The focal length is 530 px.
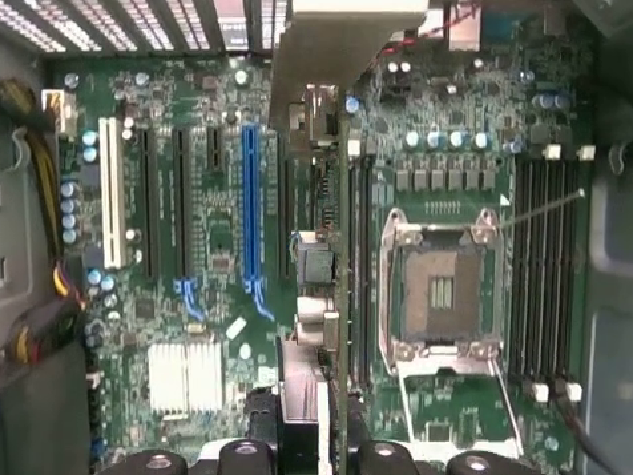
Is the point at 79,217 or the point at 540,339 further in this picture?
the point at 540,339

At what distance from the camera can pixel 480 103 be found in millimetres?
323

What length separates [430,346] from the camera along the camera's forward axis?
32.6cm

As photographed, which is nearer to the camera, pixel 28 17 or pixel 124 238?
pixel 28 17

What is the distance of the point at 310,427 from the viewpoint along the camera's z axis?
0.118 meters

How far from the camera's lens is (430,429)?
1.094 feet

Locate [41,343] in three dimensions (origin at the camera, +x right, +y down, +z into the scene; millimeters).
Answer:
(-136, 53, 247)

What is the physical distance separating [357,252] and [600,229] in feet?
0.486

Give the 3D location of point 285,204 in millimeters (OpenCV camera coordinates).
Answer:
(-19, -20, 314)

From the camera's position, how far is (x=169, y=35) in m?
0.269

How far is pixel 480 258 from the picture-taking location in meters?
0.327

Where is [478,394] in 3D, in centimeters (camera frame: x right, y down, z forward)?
(10.1, 9.9, 33.4)

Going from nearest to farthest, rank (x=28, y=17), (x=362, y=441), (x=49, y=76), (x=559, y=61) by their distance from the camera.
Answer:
(x=362, y=441) → (x=28, y=17) → (x=49, y=76) → (x=559, y=61)

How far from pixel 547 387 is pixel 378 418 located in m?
0.103

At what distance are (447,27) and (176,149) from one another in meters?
0.164

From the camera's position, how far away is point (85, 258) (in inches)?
11.93

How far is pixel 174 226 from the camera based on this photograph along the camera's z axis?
0.310 m

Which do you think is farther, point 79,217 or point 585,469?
point 585,469

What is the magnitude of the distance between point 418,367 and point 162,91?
0.734ft

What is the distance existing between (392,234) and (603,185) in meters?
0.129

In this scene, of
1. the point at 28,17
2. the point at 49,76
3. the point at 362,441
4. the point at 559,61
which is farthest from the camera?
the point at 559,61

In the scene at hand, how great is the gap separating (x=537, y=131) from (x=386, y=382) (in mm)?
177

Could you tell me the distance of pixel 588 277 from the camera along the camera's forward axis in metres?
0.335
